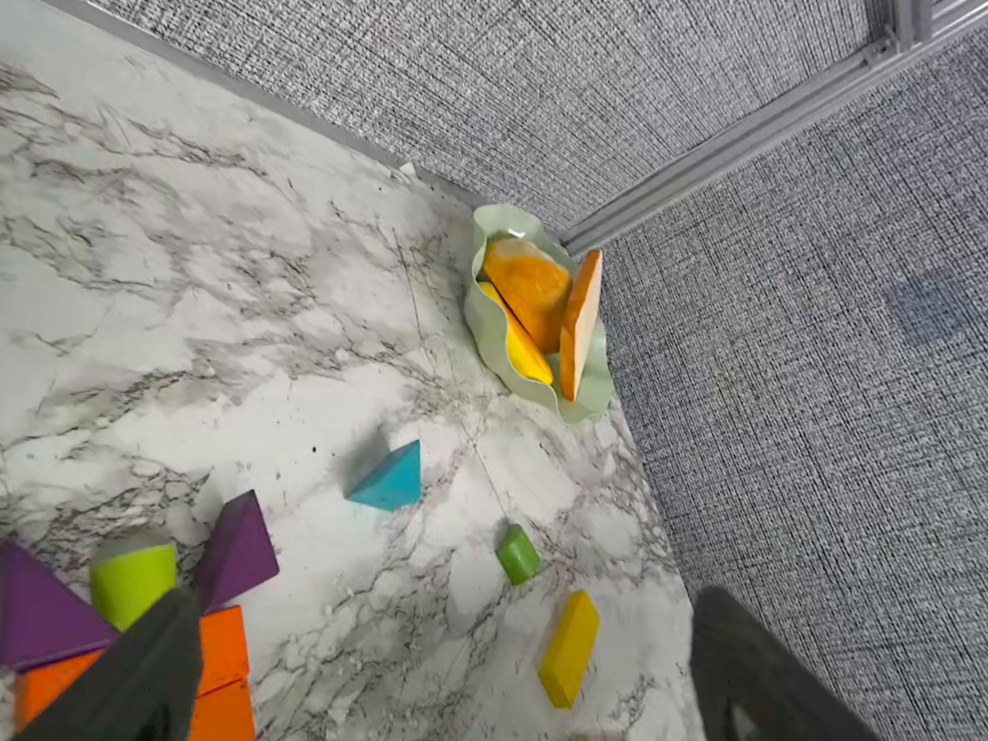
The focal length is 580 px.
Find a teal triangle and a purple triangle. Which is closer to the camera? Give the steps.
Teal triangle: pixel (391, 486), depth ≈ 36.4 cm
Purple triangle: pixel (236, 566), depth ≈ 26.9 cm
Compare the depths: 26.9 < 36.4
Closer: purple triangle
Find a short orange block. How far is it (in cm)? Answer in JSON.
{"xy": [40, 692], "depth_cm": 6.9}
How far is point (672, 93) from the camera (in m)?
0.661
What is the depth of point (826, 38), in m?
0.639
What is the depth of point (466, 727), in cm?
36.2
